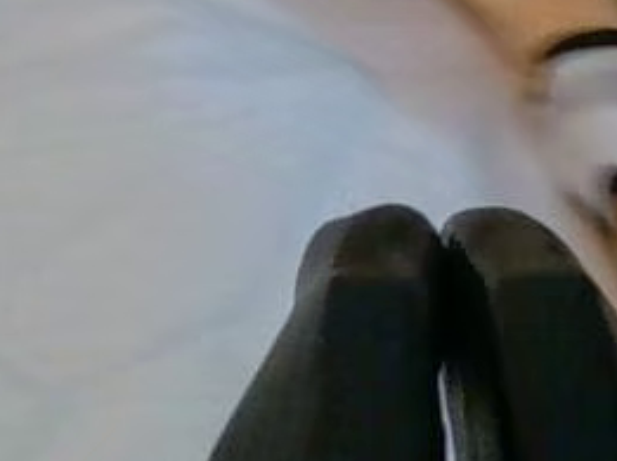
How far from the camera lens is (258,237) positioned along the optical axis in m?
0.232

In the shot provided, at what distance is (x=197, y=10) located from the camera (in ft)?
0.888

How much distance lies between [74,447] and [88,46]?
0.113m

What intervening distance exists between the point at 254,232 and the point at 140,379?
0.044 m

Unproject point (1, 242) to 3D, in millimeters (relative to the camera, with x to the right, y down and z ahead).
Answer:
(-73, 3, 231)

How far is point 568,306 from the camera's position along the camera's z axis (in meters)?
0.074

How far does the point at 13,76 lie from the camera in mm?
258

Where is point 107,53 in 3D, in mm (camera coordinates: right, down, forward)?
(-55, -49, 263)

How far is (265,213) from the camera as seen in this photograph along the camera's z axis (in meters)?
0.236

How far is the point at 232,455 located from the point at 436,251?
29mm

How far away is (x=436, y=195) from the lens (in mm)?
236

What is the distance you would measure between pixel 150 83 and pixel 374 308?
0.636 ft

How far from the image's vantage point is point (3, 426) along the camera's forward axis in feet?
0.681

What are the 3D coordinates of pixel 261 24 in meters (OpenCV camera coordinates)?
(-0.013, -0.058, 0.268)

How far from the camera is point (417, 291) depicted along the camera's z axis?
0.078 m

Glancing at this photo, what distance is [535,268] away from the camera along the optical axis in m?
0.079

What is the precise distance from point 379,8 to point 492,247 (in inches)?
7.26

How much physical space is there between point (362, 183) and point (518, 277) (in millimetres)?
163
